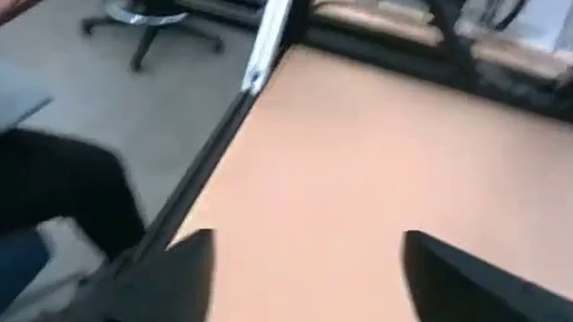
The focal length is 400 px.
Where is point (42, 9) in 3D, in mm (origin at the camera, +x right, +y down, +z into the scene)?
(-1159, -720, 1889)

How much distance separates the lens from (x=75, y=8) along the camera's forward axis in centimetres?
192.2

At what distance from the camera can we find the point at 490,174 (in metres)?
0.404

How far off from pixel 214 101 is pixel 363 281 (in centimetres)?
134.6

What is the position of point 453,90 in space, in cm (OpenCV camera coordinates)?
(20.1, -8.5, 49.5)

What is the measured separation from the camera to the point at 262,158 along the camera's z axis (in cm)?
37.8

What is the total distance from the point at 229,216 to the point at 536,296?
0.276 meters

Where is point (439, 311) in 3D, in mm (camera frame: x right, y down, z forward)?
(33, 33, 87)

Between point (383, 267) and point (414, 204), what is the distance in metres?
0.077

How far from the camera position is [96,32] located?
70.85 inches

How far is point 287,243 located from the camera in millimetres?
318

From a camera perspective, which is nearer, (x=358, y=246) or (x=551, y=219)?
(x=358, y=246)

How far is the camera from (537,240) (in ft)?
1.168

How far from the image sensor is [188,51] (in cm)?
176.5

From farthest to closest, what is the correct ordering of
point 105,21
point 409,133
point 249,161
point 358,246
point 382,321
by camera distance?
point 105,21 > point 409,133 > point 249,161 > point 358,246 > point 382,321

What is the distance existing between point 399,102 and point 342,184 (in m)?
0.151

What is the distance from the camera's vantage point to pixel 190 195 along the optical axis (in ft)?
1.103

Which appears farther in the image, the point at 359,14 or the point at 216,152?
the point at 359,14

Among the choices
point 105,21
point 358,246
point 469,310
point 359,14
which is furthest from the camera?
point 105,21

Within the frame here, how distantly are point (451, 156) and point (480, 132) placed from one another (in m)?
0.061

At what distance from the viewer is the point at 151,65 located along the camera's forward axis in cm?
168.1

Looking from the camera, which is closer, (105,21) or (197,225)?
(197,225)

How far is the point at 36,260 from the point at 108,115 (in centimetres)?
94.9
